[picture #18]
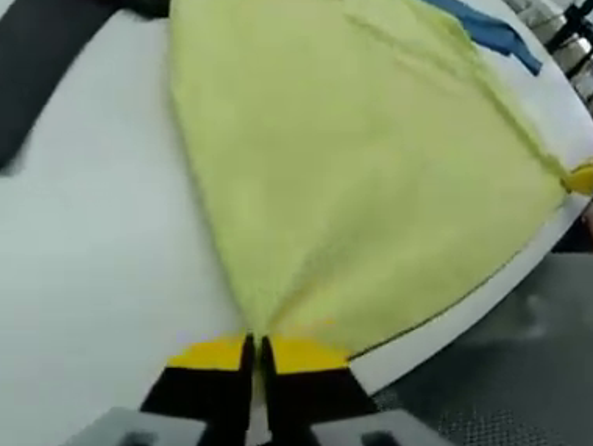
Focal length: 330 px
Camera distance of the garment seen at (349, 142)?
The garment seen at (349, 142) sits about 183mm away.

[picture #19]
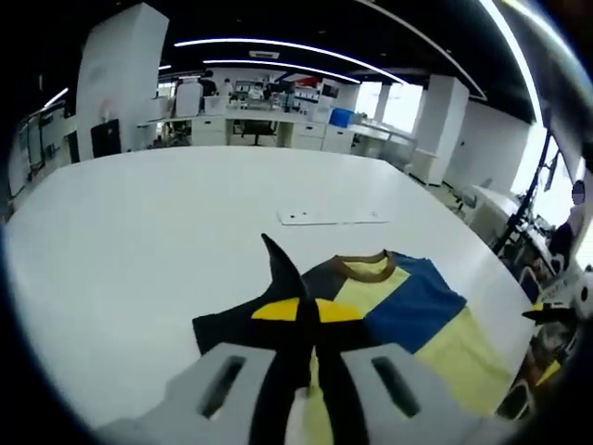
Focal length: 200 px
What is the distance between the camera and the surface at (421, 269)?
Depth: 361mm.

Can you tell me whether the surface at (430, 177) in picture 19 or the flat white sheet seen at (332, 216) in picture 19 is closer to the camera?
The flat white sheet seen at (332, 216) in picture 19 is closer.

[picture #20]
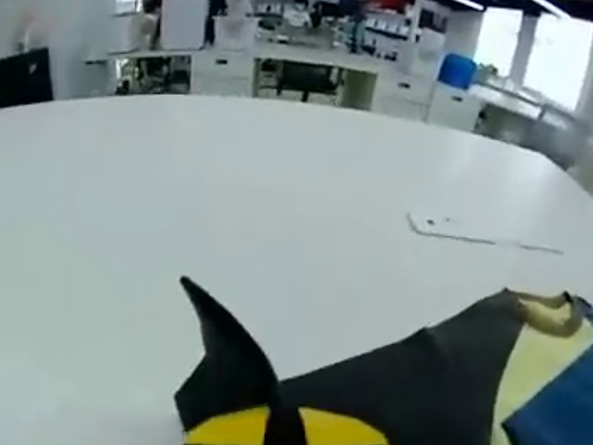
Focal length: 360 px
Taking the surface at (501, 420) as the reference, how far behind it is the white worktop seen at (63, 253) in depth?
Around 108mm deeper.

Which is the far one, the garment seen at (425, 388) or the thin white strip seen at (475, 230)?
The thin white strip is farther.

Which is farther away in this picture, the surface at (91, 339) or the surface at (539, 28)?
The surface at (539, 28), by depth.

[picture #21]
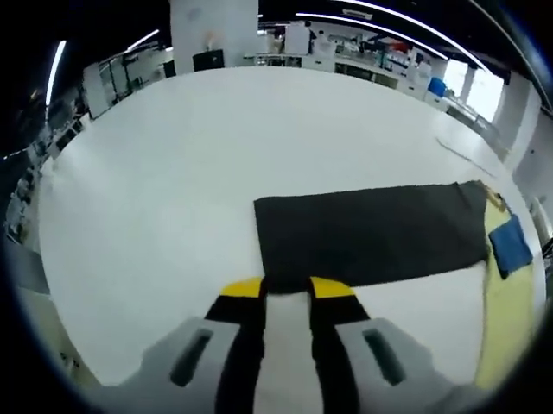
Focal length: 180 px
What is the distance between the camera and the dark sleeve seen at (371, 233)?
I'd say 158mm.

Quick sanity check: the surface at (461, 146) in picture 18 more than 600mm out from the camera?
no

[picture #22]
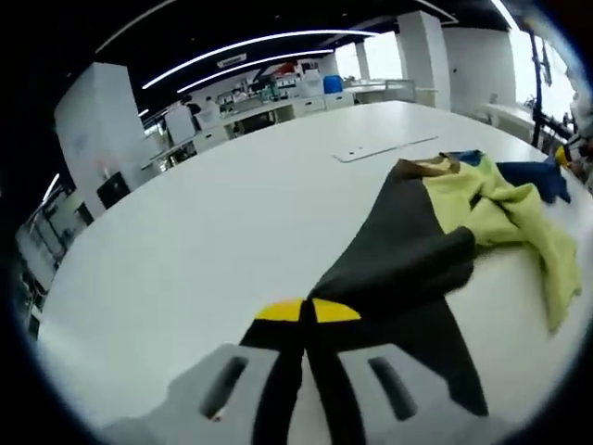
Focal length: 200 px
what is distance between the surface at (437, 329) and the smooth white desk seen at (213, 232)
It's about 288mm.

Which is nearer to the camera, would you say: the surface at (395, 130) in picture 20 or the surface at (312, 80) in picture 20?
The surface at (395, 130) in picture 20 is in front.

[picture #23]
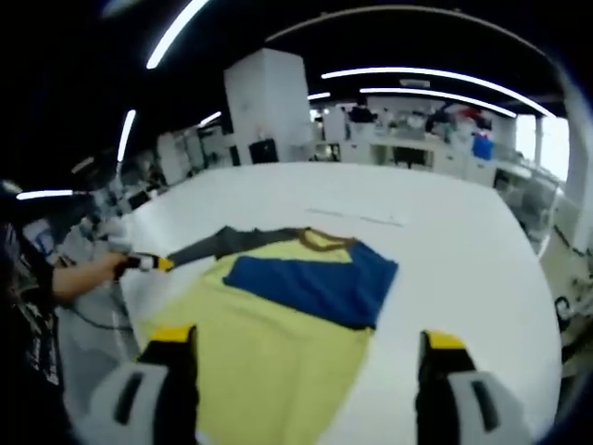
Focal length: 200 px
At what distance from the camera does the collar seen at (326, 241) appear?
429mm, roughly.

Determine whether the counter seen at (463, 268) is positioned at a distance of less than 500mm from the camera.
yes

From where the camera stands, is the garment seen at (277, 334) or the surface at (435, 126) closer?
That would be the garment seen at (277, 334).

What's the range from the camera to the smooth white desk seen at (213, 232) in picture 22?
Depth: 263mm.

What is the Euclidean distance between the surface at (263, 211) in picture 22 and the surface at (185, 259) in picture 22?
About 132mm apart.

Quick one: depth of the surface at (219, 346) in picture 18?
Estimated at 104mm.

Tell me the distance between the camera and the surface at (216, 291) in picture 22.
The depth is 179mm.

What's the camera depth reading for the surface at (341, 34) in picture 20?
It's roughly 5136mm from the lens.

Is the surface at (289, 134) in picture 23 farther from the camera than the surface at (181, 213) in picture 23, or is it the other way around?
I think the surface at (289, 134) in picture 23.

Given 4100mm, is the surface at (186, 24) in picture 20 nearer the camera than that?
yes

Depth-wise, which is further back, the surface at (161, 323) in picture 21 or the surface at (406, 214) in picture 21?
The surface at (406, 214) in picture 21 is further away.

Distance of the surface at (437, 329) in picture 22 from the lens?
I'd say 103mm.

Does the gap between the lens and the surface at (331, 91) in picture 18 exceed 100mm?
yes

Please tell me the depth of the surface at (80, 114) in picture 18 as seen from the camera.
Roughly 149mm.

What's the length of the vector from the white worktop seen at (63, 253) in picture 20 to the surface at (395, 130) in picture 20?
I'd say 758mm.

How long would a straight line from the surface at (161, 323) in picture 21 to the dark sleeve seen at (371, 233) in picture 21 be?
Roughly 203mm in a straight line.

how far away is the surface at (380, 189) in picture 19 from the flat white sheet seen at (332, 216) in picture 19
About 321mm apart.

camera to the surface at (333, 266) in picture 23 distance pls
The surface at (333, 266) in picture 23 sits about 359mm away.

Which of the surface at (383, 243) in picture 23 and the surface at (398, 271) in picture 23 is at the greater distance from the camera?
The surface at (383, 243) in picture 23 is the more distant one.

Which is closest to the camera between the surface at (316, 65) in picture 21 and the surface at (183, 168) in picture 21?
That would be the surface at (183, 168) in picture 21.

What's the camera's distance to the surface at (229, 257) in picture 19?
Roughly 315mm from the viewpoint.

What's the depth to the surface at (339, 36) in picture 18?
Around 234mm.

